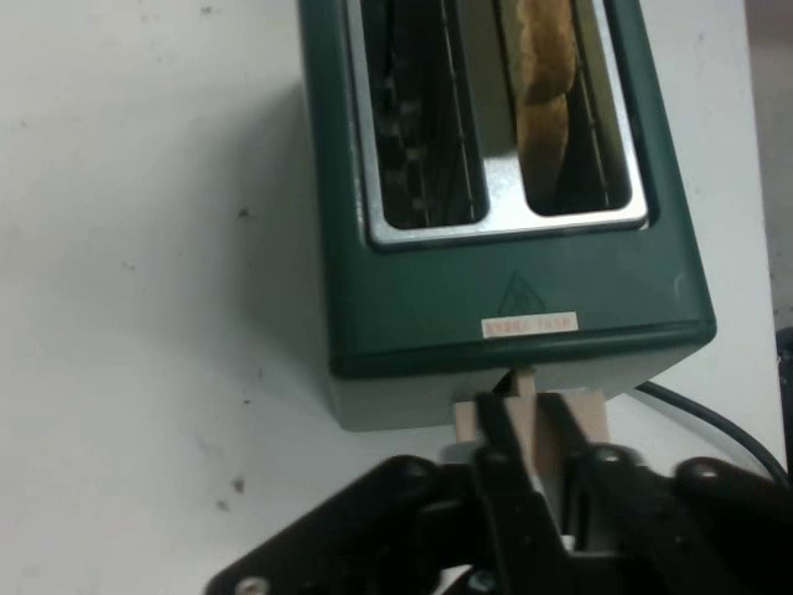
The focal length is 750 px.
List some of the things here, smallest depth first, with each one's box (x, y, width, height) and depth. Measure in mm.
bread slice: [501, 0, 75, 104], 230 mm
green toaster: [300, 0, 416, 430], 252 mm

